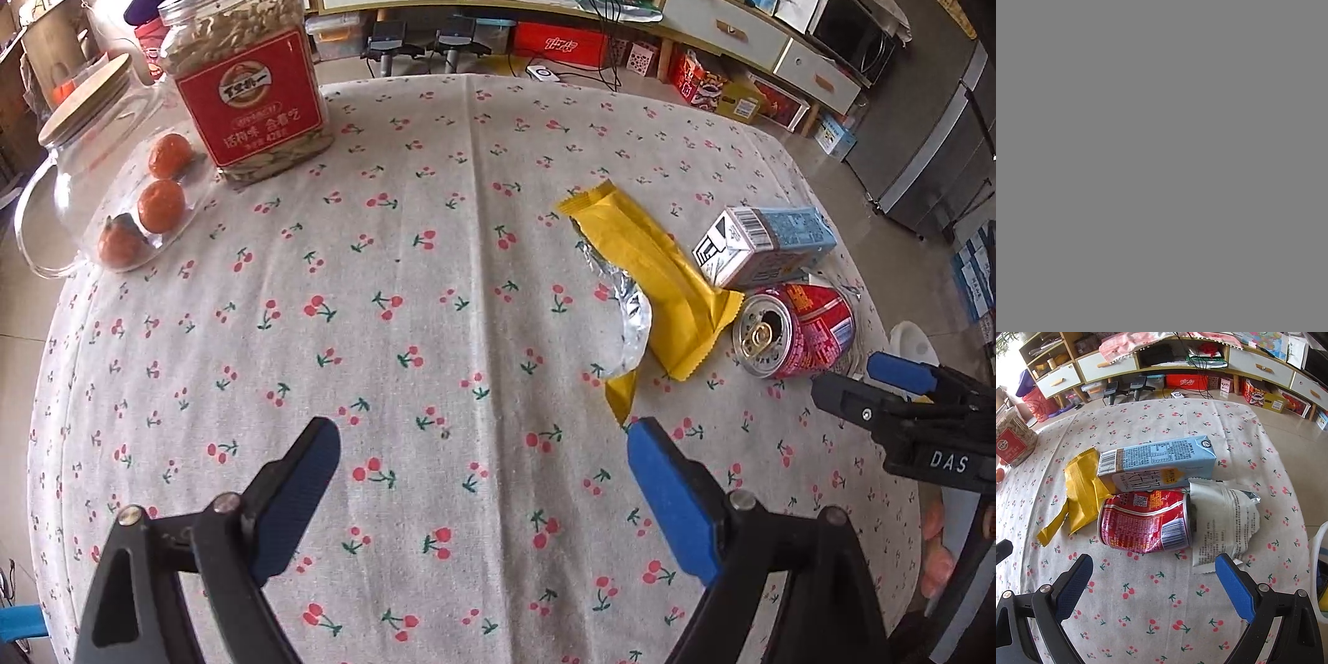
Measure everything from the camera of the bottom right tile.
Which lies at a shorter distance from the camera: the white foil wrapper near (1224, 524) or the yellow wrapper near (1083, 490)? Tell me briefly.
=> the white foil wrapper
Which lies at a shorter distance from the camera: the dented red can near (1146, 522) or the point at (1272, 514)? Tell me briefly.
=> the dented red can near (1146, 522)
Which lies at a shorter distance from the camera: the point at (1282, 554) or the point at (1232, 622)? Tell me briefly.
=> the point at (1232, 622)
Which lies at a shorter distance from the camera: the blue milk carton near (1156, 463) or the point at (1231, 478)? Tell me briefly.
=> the blue milk carton near (1156, 463)
